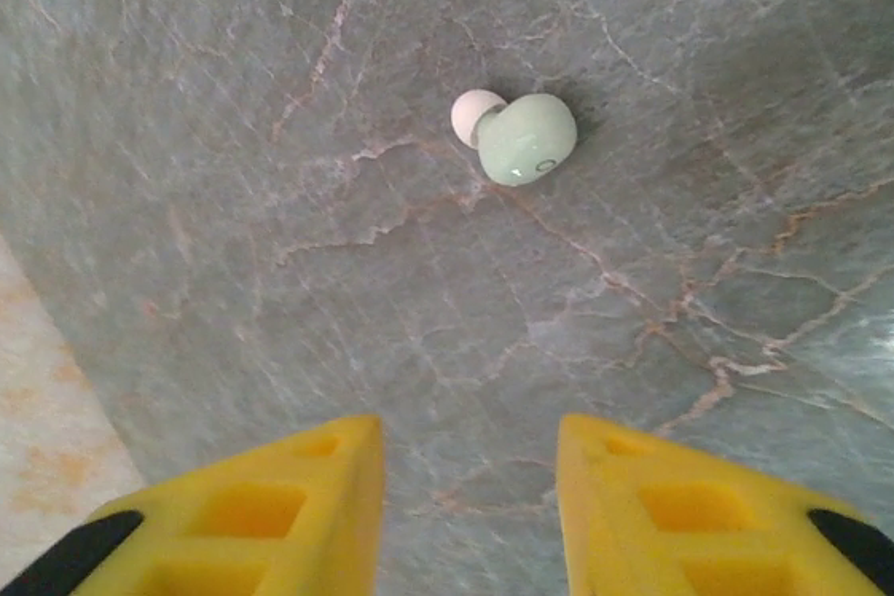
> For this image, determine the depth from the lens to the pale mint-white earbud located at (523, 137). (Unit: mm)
Its depth is about 119 mm.
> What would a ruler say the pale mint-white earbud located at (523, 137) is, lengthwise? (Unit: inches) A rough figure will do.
I make the pale mint-white earbud located at (523, 137) about 1 in.
